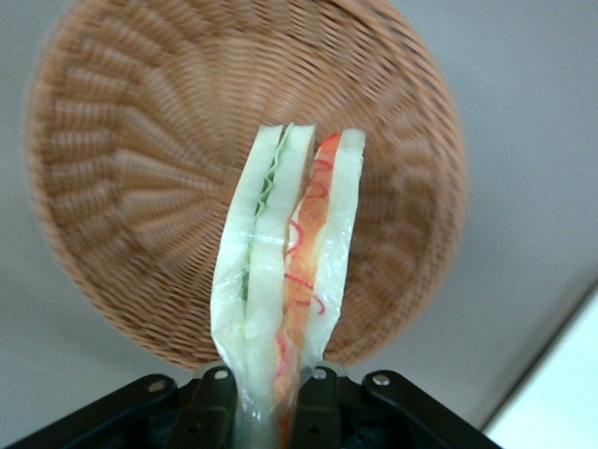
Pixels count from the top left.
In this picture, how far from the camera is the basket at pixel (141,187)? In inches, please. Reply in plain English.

Relative to the camera, the basket at pixel (141,187) sits at a depth of 11.3 inches.

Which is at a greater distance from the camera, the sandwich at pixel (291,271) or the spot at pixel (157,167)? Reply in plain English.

In terms of distance to the camera, between the sandwich at pixel (291,271) and the spot at pixel (157,167) the larger belongs to the spot at pixel (157,167).

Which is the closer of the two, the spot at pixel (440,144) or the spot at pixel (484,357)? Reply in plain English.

When the spot at pixel (440,144) and the spot at pixel (484,357) are compared by distance to the camera, the closer is the spot at pixel (440,144).

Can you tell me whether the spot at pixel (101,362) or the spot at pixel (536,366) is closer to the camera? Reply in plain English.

Between the spot at pixel (101,362) and the spot at pixel (536,366), the one closer to the camera is the spot at pixel (536,366).

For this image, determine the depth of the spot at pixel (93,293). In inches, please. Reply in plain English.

In this image, the depth of the spot at pixel (93,293) is roughly 10.9 inches.

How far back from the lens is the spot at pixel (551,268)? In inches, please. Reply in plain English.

Relative to the camera, the spot at pixel (551,268) sits at a depth of 11.1 inches.

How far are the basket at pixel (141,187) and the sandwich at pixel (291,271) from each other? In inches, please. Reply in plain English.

Straight-line distance, the basket at pixel (141,187) to the sandwich at pixel (291,271): 8.4 inches.

